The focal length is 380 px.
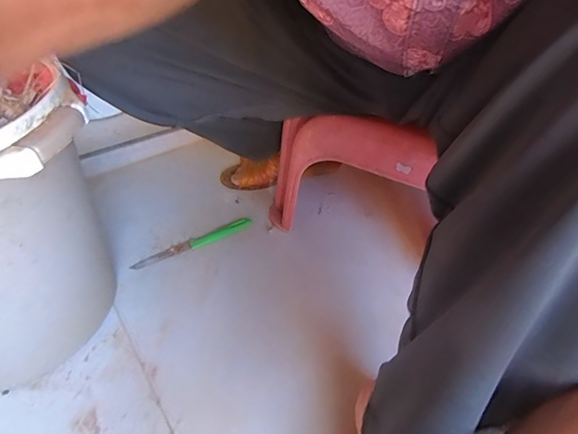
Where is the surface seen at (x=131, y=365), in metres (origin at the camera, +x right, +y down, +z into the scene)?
(-0.178, 0.167, 0.459)

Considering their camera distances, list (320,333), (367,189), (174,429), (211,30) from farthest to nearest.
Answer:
(367,189) → (320,333) → (174,429) → (211,30)

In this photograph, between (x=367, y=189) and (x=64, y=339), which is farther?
(x=367, y=189)

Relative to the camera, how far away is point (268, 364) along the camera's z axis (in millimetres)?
472

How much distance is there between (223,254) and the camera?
57.5cm

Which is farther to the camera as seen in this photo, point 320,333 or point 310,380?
point 320,333

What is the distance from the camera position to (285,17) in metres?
0.374

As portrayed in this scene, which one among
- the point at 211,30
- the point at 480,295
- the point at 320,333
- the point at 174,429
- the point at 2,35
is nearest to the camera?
the point at 480,295

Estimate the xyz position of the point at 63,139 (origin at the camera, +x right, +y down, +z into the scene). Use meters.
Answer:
(-0.177, -0.062, 0.309)

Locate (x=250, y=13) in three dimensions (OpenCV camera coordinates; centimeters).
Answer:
(-3.8, -20.3, 37.2)

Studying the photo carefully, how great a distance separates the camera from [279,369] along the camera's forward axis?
46.7 centimetres

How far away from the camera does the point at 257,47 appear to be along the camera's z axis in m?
0.378

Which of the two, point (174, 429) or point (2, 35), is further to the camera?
point (174, 429)

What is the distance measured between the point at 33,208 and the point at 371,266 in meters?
0.425

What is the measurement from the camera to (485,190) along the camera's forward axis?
0.158 metres

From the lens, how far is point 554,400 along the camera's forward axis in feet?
0.603

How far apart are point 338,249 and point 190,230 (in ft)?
0.765

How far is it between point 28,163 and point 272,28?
0.246 m

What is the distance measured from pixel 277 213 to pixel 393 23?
455 mm

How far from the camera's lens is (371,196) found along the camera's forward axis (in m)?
0.662

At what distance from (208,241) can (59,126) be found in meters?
0.309

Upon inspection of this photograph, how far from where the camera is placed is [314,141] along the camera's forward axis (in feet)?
1.563

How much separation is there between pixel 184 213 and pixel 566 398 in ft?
1.851
